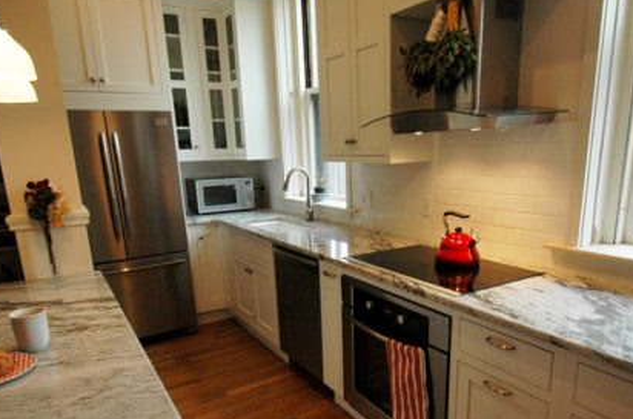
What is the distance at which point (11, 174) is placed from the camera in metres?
2.33

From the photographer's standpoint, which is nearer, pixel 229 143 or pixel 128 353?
pixel 128 353

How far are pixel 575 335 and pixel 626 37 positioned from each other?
49.6 inches

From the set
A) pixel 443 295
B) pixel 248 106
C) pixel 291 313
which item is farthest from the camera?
pixel 248 106

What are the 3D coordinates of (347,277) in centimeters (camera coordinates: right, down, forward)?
(17, 36, 228)

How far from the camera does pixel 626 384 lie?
1130 mm

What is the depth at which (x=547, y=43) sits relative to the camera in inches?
77.2

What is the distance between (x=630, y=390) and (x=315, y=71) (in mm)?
3354

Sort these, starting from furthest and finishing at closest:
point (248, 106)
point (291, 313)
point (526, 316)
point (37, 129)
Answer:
1. point (248, 106)
2. point (291, 313)
3. point (37, 129)
4. point (526, 316)

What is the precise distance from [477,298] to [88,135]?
2.91 m

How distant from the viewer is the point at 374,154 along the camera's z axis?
257cm

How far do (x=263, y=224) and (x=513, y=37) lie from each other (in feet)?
7.19

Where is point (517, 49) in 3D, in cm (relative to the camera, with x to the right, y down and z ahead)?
(90, -69, 205)

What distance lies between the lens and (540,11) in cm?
199

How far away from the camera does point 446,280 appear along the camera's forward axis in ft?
6.10

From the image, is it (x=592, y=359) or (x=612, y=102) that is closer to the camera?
(x=592, y=359)

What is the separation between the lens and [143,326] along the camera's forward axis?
3621mm

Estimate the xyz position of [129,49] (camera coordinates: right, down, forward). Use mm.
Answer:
(-1368, -1151, 3610)

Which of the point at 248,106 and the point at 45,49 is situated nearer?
the point at 45,49

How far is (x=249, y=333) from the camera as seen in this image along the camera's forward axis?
3786mm

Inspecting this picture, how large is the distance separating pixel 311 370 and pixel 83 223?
153 cm

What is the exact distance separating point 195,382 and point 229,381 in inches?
8.9

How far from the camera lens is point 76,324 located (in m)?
1.64
